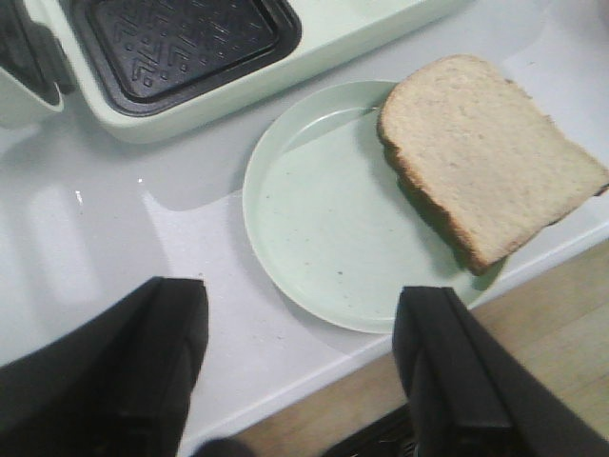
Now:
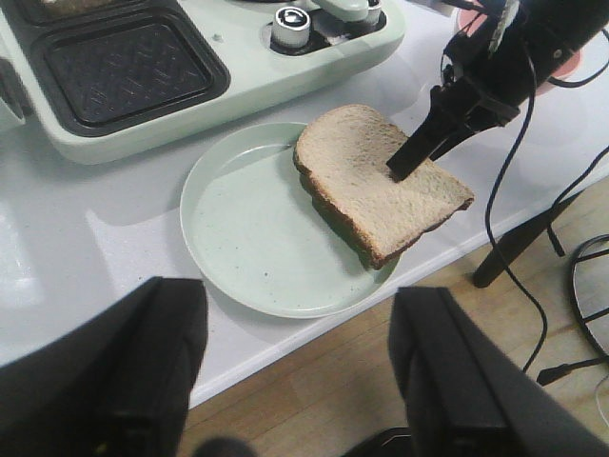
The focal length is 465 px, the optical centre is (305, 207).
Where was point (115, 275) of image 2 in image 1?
[175, 271]
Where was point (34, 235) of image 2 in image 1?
[91, 222]
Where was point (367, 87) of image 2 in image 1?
[473, 23]
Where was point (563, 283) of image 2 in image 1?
out of view
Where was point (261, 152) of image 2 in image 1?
[337, 119]
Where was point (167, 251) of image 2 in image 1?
[231, 242]
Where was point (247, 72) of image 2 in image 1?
[322, 18]
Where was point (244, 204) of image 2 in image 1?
[316, 185]
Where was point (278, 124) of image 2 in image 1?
[359, 83]
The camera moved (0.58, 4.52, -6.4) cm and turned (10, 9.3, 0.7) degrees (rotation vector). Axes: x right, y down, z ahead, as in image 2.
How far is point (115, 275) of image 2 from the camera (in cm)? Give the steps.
Same point in image 1: (175, 271)
Lens distortion: small
With the camera's turn undone = (175, 271) rotated by (-10, -9.3, -0.7) degrees = (83, 366)
Parallax in y = 366 − 275 = 91 px
Pixels from centre = 366 − 207 = 159 px
Depth = (focal length × move down − pixels from centre × move ahead) ÷ parallax = (465 × 4.52 − 159 × (-6.4)) ÷ 91 = (2101.8 − (-1017.6)) ÷ 91 = 3119.4 ÷ 91 = 34.3 cm
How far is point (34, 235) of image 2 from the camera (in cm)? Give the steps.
Same point in image 1: (91, 222)
Lens distortion: small
With the camera's turn undone = (91, 222) rotated by (-10, -9.3, -0.7) degrees = (-15, 314)
Parallax in y = 314 − 235 = 79 px
Pixels from centre = 314 − 207 = 107 px
Depth = (focal length × move down − pixels from centre × move ahead) ÷ parallax = (465 × 4.52 − 107 × (-6.4)) ÷ 79 = (2101.8 − (-684.8)) ÷ 79 = 2786.6 ÷ 79 = 35.3 cm
